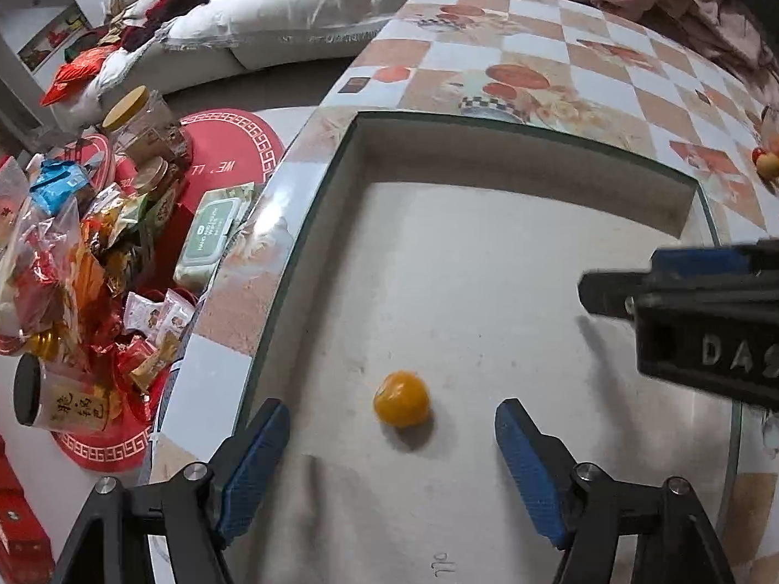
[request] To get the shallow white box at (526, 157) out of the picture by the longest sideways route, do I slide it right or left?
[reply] left
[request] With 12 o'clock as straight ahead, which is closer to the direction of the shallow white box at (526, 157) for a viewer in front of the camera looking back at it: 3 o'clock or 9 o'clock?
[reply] 9 o'clock
